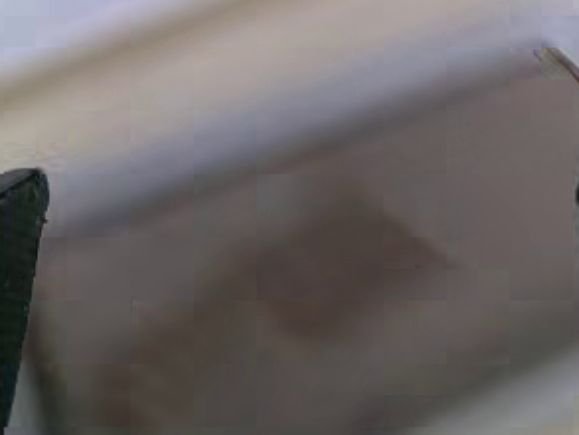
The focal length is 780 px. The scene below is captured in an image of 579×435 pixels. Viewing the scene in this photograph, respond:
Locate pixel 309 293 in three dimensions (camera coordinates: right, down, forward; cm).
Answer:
(0.4, 1.6, 17.1)

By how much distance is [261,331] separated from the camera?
167 millimetres

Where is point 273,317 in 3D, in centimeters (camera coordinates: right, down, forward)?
(-0.4, 2.1, 16.9)

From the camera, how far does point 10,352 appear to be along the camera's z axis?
0.085 meters

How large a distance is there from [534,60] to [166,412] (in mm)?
131

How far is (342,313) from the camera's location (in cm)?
16.7

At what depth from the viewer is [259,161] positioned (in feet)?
0.635

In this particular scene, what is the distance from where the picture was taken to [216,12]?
0.752 ft

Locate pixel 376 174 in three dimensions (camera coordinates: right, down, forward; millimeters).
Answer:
(21, -11, 190)

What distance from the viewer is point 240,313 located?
0.556 ft

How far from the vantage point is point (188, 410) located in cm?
15.6

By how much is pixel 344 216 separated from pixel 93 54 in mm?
93

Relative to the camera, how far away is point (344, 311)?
16.7cm

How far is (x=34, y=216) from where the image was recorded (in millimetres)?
96
